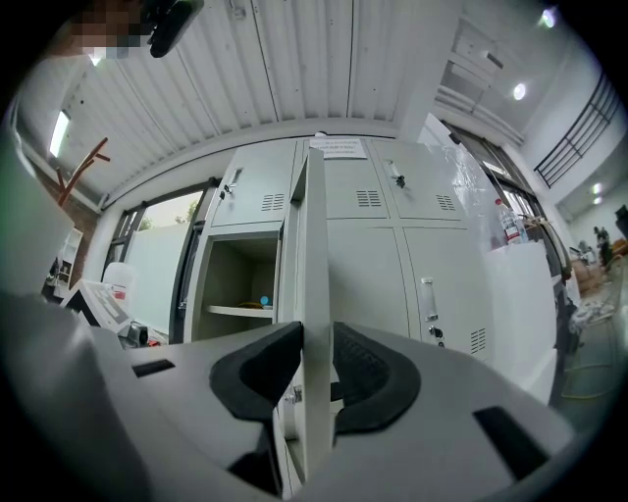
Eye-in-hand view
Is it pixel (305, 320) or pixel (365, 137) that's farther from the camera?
Pixel (365, 137).
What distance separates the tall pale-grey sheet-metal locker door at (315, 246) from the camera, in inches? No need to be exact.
About 5 in.
